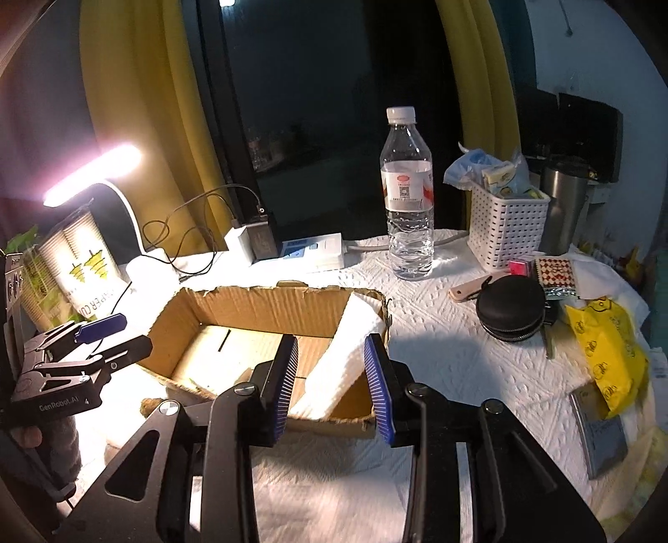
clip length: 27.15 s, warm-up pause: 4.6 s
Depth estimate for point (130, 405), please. 224 millimeters.
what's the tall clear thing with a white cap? it's a plastic water bottle.
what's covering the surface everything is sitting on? it's covered with a white, textured quilted cloth.
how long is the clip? the clip is 27.15 s long.
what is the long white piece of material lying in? it's lying in the open cardboard box.
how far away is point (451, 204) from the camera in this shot The depth is 848 millimeters.
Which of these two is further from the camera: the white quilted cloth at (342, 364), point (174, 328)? It's point (174, 328).
